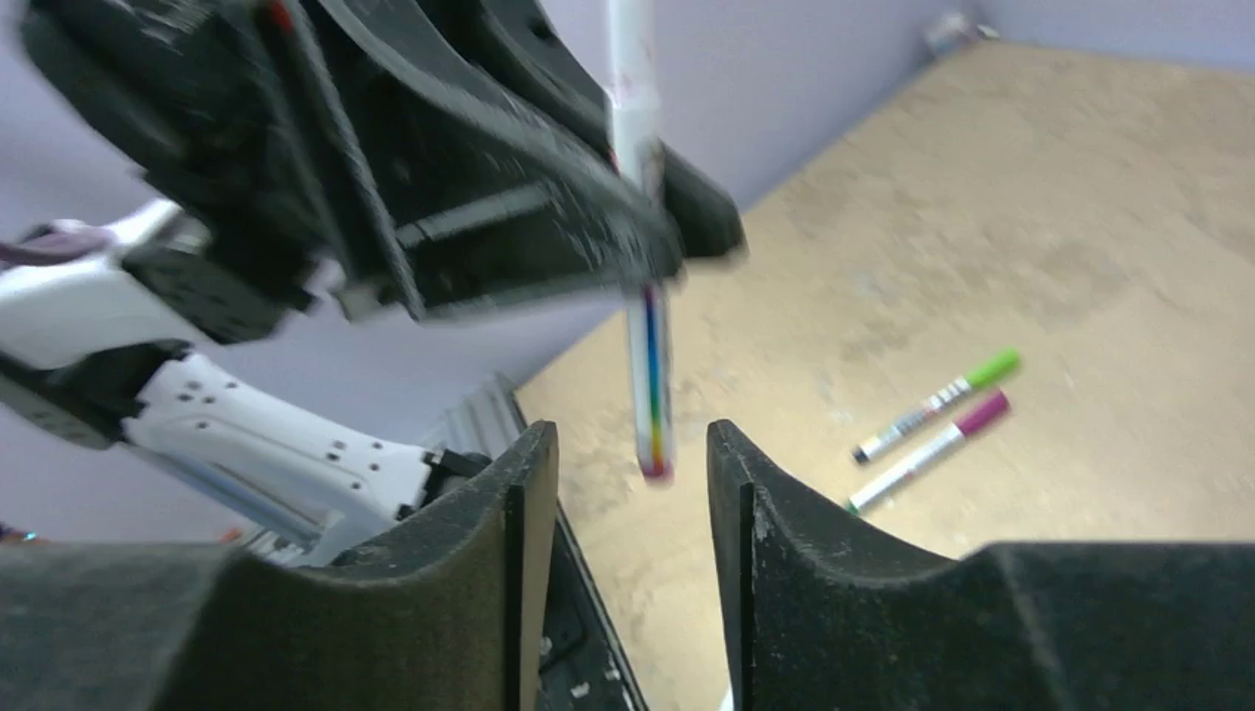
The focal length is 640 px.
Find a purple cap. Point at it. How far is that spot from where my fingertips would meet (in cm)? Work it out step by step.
Where the fingertips would meet: pixel (632, 432), depth ≈ 15.0 cm
Purple cap: pixel (995, 406), depth ≈ 45.3 cm
Forward = object depth - fingertip depth = 45.3 - 15.0 = 30.3 cm
Right of the fingertips ≈ 25.6 cm
Down from the fingertips ≈ 1.5 cm
Total distance = √(forward² + right² + down²) = √(30.3² + 25.6² + 1.5²) = 39.7 cm
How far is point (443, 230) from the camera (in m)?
0.160
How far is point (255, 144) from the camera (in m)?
0.218
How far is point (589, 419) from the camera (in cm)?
67.9
